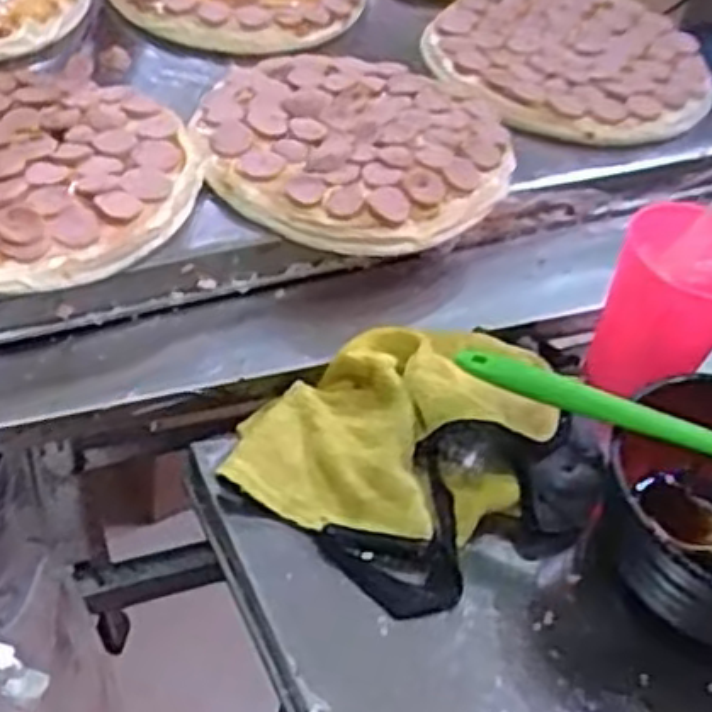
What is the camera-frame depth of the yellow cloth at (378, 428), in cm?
55.2
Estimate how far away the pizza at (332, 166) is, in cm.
65.4
